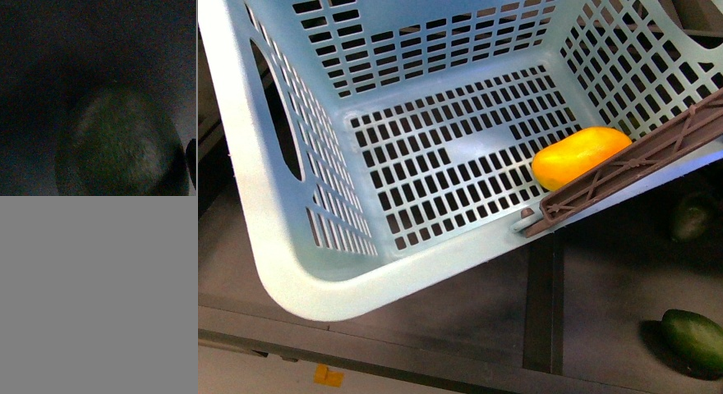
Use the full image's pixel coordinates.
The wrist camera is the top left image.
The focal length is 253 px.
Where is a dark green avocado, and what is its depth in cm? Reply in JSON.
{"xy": [122, 164], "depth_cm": 8.6}
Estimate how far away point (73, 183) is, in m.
0.092
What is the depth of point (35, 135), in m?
0.163
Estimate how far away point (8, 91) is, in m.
0.167
